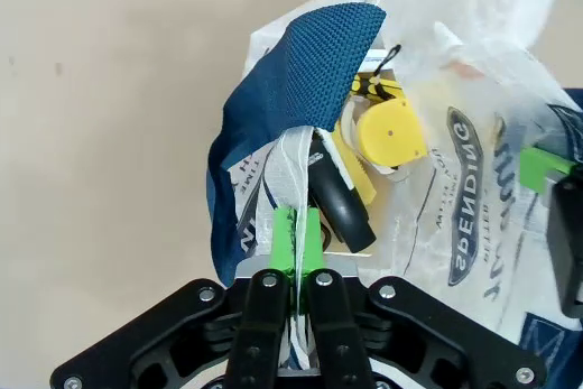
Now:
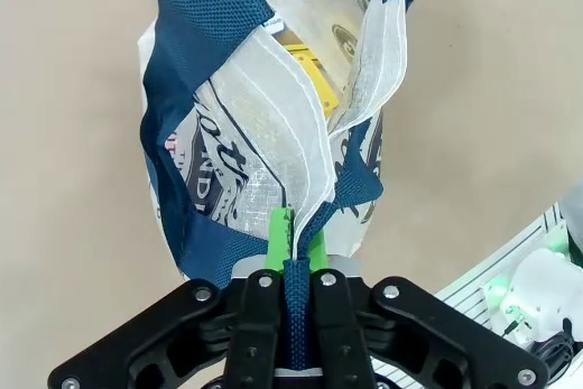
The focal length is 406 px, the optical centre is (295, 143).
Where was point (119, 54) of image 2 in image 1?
[235, 45]
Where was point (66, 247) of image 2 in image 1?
[126, 213]
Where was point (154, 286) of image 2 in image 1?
[199, 272]
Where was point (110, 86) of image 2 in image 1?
[217, 74]
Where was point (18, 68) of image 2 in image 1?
[127, 26]
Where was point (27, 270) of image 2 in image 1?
[77, 223]
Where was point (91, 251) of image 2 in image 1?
[149, 224]
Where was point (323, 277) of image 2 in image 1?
on the gripper
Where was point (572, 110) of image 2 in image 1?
out of view
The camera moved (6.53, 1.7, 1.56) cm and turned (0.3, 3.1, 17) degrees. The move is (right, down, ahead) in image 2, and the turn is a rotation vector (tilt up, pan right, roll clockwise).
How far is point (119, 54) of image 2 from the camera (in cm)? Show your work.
In image 1: (235, 45)
Lens distortion: too large to triangulate
Depth: about 35.4 cm
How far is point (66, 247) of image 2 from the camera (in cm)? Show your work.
In image 1: (126, 213)
Lens distortion: too large to triangulate
Depth: about 34.4 cm
